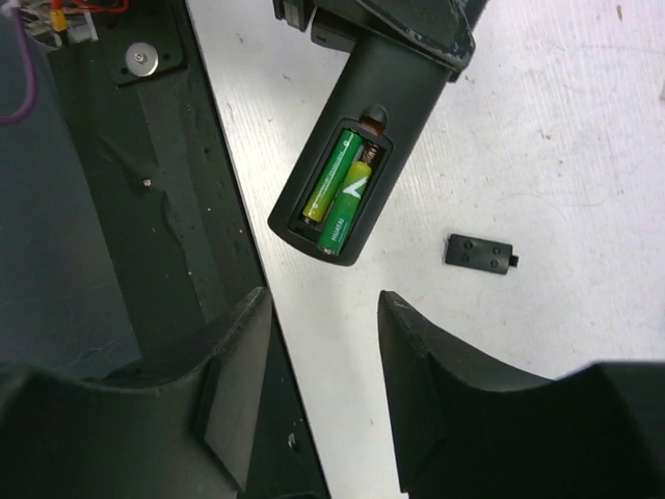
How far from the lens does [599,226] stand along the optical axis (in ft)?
1.139

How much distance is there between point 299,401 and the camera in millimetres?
381

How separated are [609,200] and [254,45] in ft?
1.093

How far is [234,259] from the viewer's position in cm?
37.2

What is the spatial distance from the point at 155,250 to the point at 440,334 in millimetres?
334

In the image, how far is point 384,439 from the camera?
376 mm

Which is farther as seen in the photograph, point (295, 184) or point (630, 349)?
point (630, 349)

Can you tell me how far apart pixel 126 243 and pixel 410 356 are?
35.2 cm

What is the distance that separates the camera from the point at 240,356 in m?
0.102

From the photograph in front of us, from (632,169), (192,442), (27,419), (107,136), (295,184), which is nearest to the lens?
(27,419)

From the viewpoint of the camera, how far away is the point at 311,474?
384 mm

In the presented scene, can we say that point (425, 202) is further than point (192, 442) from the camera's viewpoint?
Yes

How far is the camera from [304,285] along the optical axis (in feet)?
1.211

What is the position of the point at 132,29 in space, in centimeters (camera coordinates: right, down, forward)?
(-17.3, -19.1, 35.4)

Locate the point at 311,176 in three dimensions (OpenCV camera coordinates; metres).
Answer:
(-0.009, -0.032, 0.184)

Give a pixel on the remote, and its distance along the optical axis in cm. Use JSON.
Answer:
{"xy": [387, 78], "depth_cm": 18.3}

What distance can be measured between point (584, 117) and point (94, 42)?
43.2 cm

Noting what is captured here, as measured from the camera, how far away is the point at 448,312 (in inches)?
14.26
